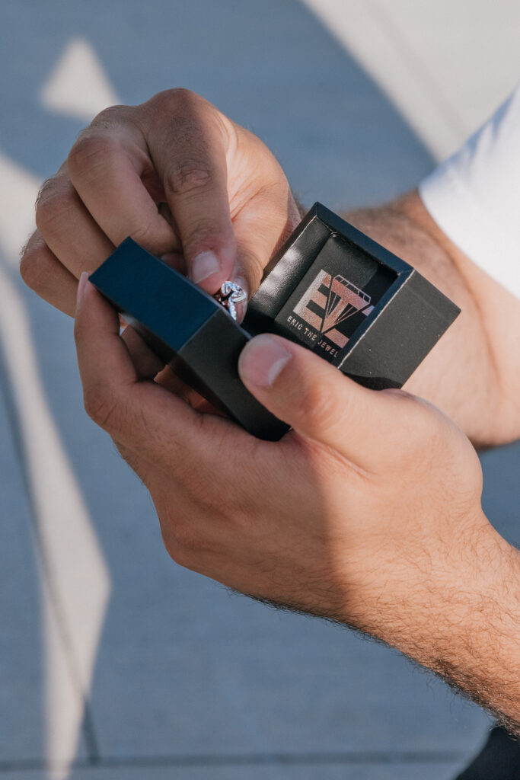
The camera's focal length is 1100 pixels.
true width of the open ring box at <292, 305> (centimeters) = 7
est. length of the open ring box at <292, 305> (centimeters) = 10
